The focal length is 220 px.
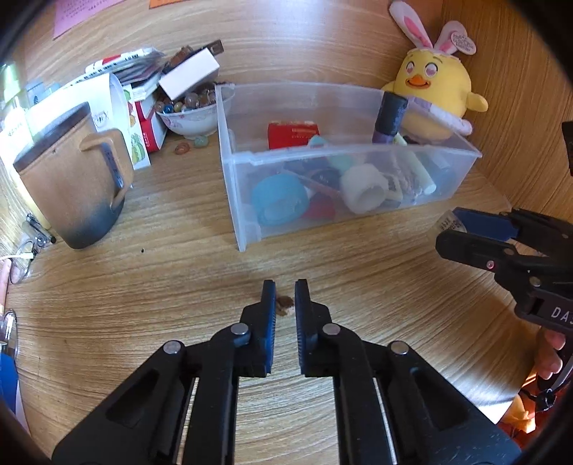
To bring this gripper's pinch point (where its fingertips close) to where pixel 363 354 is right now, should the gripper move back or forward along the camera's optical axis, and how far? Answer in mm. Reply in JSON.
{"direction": "back", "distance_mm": 69}

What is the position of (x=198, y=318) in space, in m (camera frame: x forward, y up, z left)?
(0.126, -0.057, 0.056)

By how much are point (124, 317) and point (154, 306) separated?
0.03 m

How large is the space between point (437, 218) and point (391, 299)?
12.0 centimetres

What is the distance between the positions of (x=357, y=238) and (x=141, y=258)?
0.18 m

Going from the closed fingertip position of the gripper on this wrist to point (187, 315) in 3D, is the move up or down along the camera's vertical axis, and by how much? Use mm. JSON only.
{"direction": "down", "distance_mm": 21}

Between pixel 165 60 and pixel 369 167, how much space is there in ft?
1.02

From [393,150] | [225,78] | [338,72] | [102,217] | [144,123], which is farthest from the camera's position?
[338,72]

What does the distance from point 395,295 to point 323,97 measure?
9.24 inches

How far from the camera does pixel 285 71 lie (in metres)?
0.29

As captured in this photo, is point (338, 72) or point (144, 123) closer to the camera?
point (144, 123)

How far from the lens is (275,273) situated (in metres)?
0.15

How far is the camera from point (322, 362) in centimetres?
6.5

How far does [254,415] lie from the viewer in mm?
90

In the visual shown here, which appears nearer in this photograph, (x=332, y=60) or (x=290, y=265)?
(x=290, y=265)

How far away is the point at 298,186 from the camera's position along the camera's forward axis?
131 millimetres

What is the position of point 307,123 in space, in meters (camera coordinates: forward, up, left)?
(0.229, 0.123, -0.024)

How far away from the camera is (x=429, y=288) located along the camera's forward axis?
14.4cm

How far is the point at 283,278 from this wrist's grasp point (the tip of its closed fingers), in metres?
0.02

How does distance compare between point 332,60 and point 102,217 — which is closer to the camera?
point 102,217

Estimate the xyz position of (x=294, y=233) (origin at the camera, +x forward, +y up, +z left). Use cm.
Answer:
(17.3, -0.2, -0.6)

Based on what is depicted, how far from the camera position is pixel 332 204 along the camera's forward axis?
15.7 centimetres

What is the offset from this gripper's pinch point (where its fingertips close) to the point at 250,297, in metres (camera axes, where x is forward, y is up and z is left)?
(0.007, -0.009, 0.023)

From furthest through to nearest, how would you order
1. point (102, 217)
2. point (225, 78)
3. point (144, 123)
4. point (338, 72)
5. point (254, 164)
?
point (338, 72) → point (225, 78) → point (144, 123) → point (102, 217) → point (254, 164)

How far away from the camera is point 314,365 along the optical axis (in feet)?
0.21

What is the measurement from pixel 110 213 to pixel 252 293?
15.2 centimetres

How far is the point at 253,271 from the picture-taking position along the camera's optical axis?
150 millimetres
